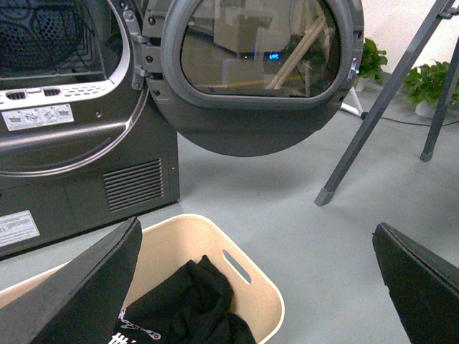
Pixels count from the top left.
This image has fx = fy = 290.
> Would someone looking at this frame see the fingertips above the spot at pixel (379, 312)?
Yes.
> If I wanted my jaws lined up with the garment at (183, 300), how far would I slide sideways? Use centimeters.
Close to 8.6 centimeters to the left.
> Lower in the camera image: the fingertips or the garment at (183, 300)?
The garment at (183, 300) is lower in the camera image.
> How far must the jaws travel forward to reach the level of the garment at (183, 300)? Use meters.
0.234 meters forward.
